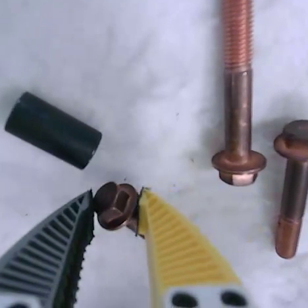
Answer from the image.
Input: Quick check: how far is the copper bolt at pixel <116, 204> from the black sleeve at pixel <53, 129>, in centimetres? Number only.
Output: 3.9
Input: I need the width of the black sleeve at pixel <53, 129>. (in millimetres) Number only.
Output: 18
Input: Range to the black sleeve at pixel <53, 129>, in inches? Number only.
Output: 4.6
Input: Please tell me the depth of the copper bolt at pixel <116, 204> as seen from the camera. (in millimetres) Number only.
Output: 118
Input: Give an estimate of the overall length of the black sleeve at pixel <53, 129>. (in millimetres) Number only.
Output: 35
